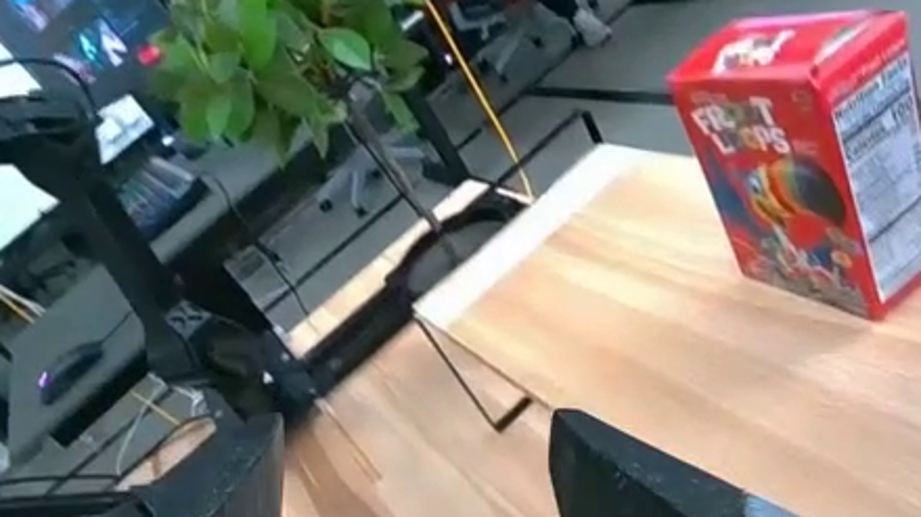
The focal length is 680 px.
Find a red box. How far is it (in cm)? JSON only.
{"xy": [796, 101], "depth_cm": 24.7}
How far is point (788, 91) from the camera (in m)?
0.247
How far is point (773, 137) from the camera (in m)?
0.269
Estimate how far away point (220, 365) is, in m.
0.718
